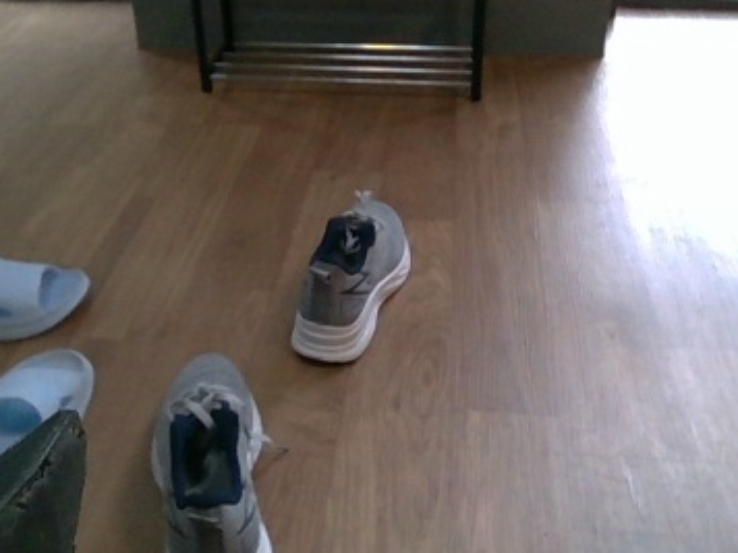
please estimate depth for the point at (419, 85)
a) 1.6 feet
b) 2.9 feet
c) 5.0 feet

c)

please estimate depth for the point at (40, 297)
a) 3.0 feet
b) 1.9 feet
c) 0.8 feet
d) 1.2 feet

a)

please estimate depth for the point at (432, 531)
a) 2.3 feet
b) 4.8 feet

a)

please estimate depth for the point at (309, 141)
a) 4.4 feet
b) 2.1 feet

a)

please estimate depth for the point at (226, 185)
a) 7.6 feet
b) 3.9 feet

b)

